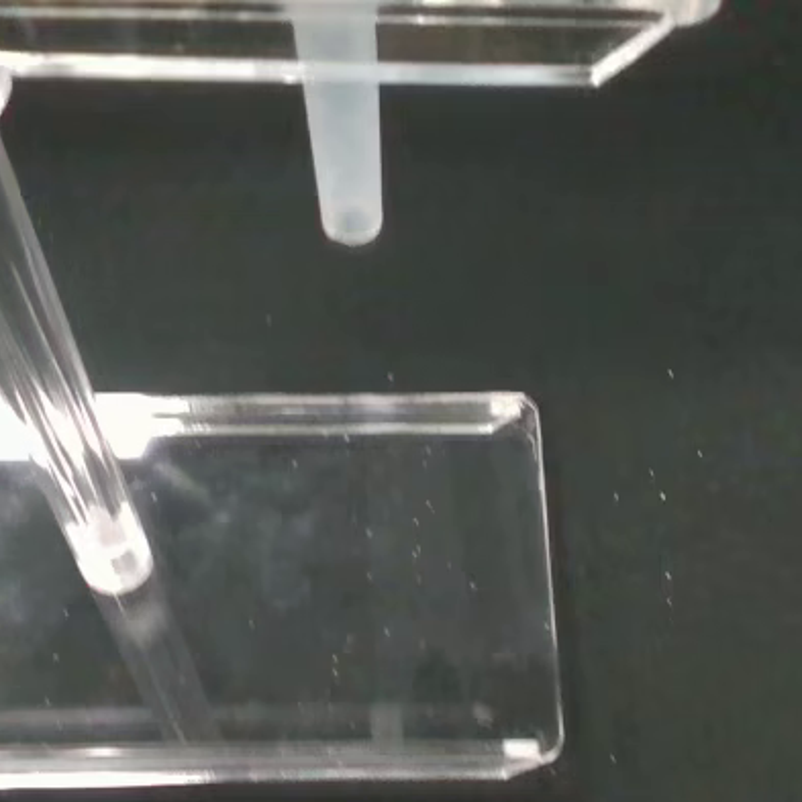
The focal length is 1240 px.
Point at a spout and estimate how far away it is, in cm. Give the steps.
Pixel: (345, 143)
Opposite edges: (306, 124), (378, 121)
Size in pixels = sqrt((378 - 306)^2 + (124 - 121)^2) = 72 px
True size: about 1.0 cm
Depth = focal length * true size / size in pixels = 1240 * 1.0 / 72 = 17.2 cm
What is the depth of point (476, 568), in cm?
29.2
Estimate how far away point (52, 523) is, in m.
0.30
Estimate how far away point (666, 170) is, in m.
0.37
